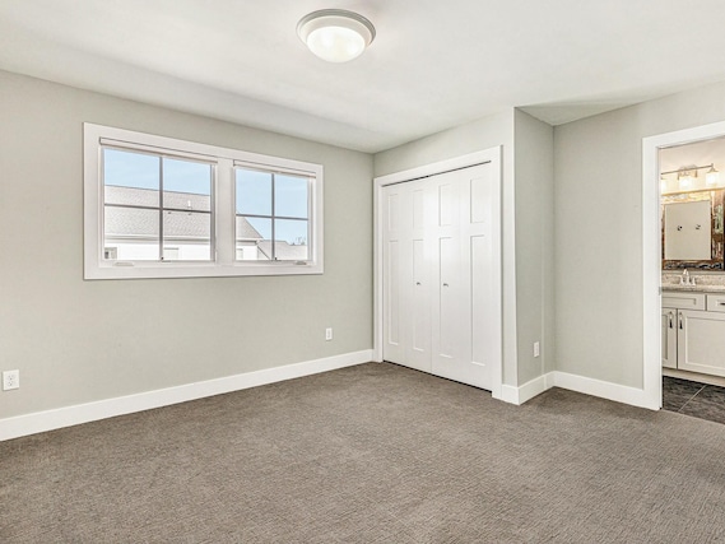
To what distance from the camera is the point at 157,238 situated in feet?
11.1

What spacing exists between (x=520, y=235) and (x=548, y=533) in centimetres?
222

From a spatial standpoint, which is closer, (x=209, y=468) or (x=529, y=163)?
(x=209, y=468)

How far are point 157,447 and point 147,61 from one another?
7.83 ft

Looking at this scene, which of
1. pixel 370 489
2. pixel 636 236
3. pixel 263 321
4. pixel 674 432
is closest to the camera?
pixel 370 489

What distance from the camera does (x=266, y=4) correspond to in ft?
6.64

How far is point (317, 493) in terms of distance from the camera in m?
2.05

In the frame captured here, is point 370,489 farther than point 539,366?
No

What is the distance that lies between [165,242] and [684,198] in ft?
16.9

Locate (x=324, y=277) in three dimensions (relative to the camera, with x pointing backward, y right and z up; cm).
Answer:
(-433, -40, -5)

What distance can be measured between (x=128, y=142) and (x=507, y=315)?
325 centimetres

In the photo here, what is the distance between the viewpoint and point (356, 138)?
413cm

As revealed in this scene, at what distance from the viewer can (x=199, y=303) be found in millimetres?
3529

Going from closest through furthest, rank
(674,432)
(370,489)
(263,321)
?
(370,489) < (674,432) < (263,321)

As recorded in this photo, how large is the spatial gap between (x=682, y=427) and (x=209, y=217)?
3.93 meters

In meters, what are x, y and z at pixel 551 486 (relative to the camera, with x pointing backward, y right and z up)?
(-2.06, 0.96, -1.09)

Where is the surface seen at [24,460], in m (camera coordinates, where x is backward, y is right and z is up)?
(-2.44, -1.94, -1.08)

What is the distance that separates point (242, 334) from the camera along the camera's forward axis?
12.3ft

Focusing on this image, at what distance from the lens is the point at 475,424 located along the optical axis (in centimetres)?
285

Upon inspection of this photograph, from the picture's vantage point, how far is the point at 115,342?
3130mm

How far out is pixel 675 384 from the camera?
3.78 metres

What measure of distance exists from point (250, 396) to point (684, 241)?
4.67 meters
